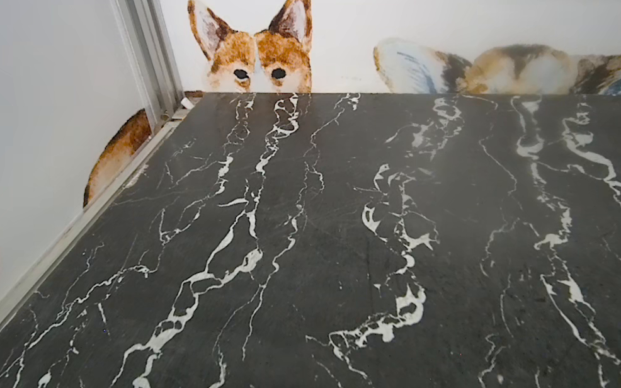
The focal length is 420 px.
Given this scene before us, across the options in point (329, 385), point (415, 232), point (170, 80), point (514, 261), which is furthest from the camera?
point (170, 80)

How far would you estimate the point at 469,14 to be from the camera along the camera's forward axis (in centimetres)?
41.9

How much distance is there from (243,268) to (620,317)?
214 millimetres

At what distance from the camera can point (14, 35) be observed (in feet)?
1.104

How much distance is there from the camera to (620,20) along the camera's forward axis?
393 mm

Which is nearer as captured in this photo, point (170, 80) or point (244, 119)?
point (244, 119)

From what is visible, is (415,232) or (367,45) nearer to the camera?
(415,232)

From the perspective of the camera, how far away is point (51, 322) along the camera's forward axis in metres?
0.257

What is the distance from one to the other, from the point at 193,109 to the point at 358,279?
0.292 metres

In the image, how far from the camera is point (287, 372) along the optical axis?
0.717ft

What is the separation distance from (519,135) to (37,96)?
0.417 meters

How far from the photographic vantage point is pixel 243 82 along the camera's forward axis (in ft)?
1.683

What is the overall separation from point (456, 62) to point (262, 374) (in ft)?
1.186

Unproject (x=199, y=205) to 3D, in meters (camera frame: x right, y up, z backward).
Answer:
(-0.088, -0.009, -0.333)

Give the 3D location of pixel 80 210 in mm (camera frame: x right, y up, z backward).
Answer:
(-232, -16, -423)

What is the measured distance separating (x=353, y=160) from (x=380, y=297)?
0.459ft

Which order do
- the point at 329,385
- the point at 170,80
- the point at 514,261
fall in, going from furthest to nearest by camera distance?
1. the point at 170,80
2. the point at 514,261
3. the point at 329,385

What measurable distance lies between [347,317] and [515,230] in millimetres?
128

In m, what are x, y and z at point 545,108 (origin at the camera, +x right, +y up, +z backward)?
(0.216, 0.074, -0.395)

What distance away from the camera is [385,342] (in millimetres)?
227

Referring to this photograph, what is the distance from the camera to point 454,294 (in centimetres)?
24.7

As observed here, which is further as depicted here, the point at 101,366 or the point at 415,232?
the point at 415,232

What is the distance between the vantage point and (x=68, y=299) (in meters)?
0.269
